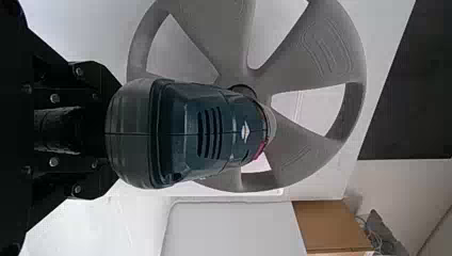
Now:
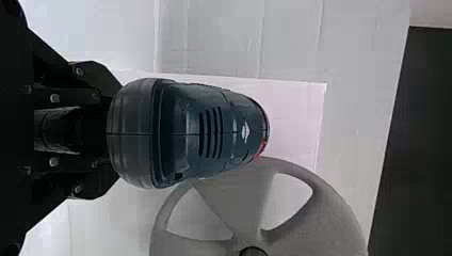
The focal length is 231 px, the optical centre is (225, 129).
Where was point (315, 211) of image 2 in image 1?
[309, 25]
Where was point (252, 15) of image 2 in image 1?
out of view
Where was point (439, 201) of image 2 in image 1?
[448, 92]
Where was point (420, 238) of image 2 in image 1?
[418, 130]
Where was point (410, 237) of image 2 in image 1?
[408, 129]
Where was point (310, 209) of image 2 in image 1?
[304, 23]
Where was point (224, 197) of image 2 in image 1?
[200, 14]
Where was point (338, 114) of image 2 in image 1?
out of view
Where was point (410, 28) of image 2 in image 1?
out of view
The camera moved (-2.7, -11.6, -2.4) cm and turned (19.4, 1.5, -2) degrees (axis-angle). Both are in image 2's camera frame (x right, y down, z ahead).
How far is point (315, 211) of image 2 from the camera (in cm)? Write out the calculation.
Same point in image 1: (309, 25)
Lens distortion: small
With the camera's turn undone = (309, 25) rotated by (-19.4, -1.5, 2) degrees = (298, 112)
Disparity in y = 112 − 211 = -99 px
Pixels from centre = 112 − 129 = -17 px
Depth = (focal length × move down − pixels from centre × move ahead) / disparity = (231 × (-11.6) − (-17) × (-2.4)) / (-99) = (-2679.6 − 40.8) / (-99) = -2720.4 / (-99) = 27.5 cm
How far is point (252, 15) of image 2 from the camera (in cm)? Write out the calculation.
Same point in image 1: out of view, so can't triangulate
Depth by eye ≈ 87.2 cm
